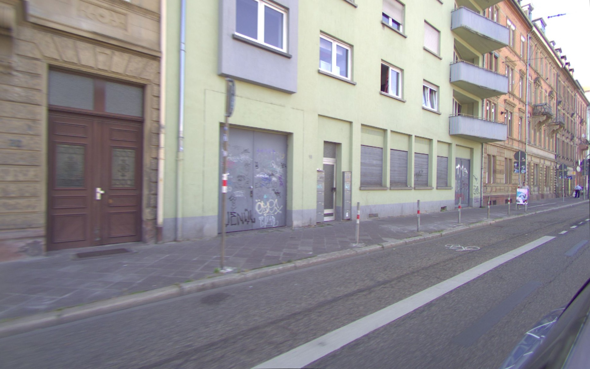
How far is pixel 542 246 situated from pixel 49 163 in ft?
35.9

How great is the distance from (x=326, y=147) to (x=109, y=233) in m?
7.00

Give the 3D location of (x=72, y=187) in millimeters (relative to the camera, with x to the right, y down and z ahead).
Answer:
(-4326, 125, 6051)

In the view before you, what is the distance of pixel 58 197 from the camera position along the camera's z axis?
5910mm

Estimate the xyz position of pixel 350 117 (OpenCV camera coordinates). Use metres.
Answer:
(2.16, -2.18, 10.99)

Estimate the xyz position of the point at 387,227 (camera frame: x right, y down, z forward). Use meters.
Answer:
(3.06, 1.41, 9.71)

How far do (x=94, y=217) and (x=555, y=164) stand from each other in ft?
141

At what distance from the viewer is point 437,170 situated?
15.3m

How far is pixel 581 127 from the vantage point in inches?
1803

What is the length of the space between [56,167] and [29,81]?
152 centimetres

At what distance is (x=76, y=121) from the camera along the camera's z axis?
6.07 metres

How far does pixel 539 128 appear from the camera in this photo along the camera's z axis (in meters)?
28.9

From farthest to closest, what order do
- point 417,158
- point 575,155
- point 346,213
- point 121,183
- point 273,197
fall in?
point 575,155, point 417,158, point 346,213, point 273,197, point 121,183

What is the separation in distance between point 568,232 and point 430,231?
4.47 meters

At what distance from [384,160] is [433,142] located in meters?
4.24

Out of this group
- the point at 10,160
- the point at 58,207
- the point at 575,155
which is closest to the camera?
the point at 10,160

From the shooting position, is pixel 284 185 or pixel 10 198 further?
pixel 284 185

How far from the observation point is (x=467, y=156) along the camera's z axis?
715 inches

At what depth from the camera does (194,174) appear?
7.32m

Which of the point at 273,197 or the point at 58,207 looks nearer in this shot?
the point at 58,207

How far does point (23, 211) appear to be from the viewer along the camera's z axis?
5339 mm

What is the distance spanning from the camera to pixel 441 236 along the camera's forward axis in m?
8.94

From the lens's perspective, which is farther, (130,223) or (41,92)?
(130,223)
